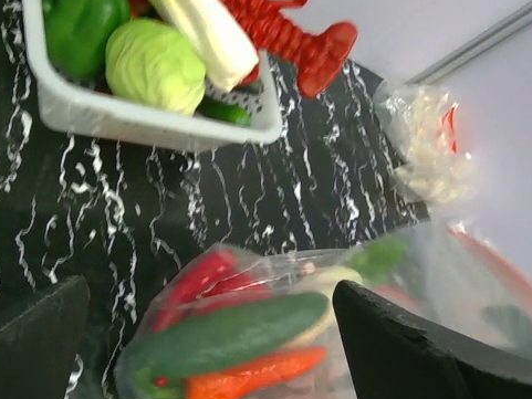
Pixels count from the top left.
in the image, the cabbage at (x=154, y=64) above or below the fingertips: above
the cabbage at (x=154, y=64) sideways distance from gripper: 2.1 inches left
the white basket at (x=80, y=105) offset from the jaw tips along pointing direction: 8.0 inches
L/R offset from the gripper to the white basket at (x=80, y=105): 4.1 inches left
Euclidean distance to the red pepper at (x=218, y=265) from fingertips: 11.4 inches
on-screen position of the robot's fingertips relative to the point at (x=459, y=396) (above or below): above
